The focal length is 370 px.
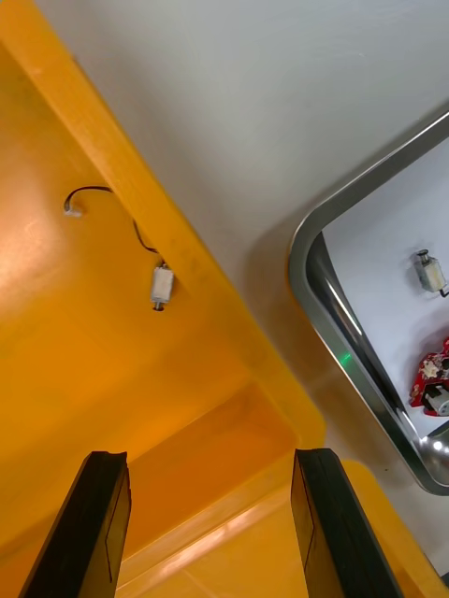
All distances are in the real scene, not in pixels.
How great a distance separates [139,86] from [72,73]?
7.3cm

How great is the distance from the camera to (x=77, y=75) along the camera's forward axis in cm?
12.5

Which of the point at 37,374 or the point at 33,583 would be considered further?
the point at 37,374

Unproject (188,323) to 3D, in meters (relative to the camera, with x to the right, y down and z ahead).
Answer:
(-0.017, 0.021, 0.231)

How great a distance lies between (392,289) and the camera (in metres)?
0.243

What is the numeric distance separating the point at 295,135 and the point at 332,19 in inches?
2.38

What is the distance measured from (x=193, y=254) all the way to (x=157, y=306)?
0.074 metres

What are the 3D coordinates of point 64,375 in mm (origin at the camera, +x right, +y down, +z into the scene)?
(-95, 54, 230)

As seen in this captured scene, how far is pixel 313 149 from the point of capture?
0.211m

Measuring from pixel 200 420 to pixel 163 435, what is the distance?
0.093 feet

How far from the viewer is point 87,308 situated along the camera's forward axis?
8.62 inches

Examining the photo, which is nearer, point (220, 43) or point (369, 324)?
point (220, 43)

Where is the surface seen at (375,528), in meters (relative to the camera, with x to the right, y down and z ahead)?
(0.097, 0.144, 0.219)

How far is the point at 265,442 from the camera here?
207 millimetres

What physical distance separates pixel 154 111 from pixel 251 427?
0.189m

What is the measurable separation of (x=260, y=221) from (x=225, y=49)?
0.092m

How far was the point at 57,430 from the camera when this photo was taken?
242 mm

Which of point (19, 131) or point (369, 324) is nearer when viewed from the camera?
point (19, 131)

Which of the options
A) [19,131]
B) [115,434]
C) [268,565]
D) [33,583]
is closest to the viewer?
[33,583]

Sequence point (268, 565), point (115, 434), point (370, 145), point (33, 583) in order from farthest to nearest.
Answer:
point (268, 565)
point (115, 434)
point (370, 145)
point (33, 583)

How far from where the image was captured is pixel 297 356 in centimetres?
25.2

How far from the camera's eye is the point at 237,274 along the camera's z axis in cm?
22.8

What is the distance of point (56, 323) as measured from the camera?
0.719ft
